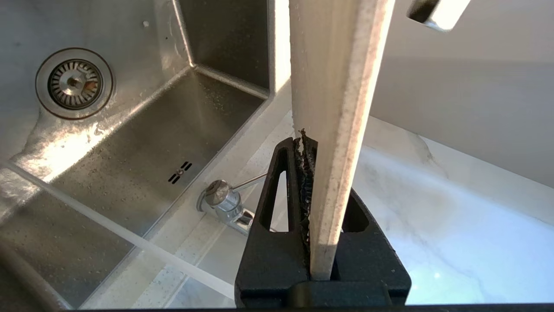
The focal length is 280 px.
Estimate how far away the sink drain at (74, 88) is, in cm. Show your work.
Real size ≈ 11.3 cm
Edge pixels: (74, 48), (74, 118)
Size in the image = 118 - 48 = 70 px
Depth = focal length · real size / size in the image = 280 · 11.3 / 70 = 45.2 cm
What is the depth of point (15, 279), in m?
0.371
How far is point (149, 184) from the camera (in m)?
0.475
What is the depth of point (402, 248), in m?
0.526
